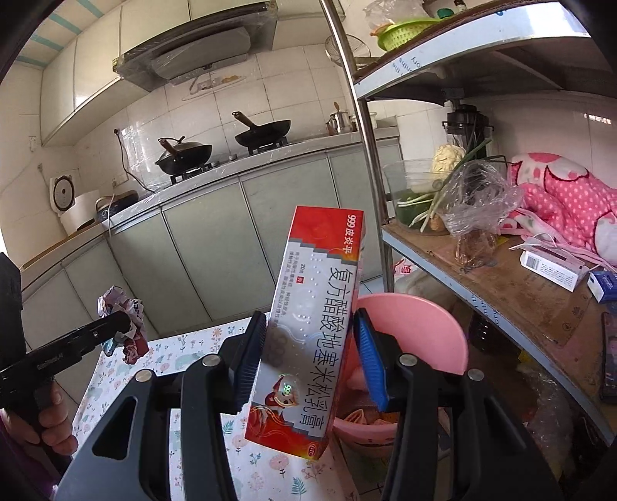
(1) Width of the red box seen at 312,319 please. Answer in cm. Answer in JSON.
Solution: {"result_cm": 4.1}
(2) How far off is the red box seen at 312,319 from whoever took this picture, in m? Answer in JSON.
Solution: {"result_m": 0.115}
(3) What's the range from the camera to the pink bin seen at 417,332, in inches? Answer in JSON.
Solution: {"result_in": 13.4}
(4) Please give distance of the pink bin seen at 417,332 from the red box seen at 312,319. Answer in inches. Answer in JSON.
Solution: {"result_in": 11.7}
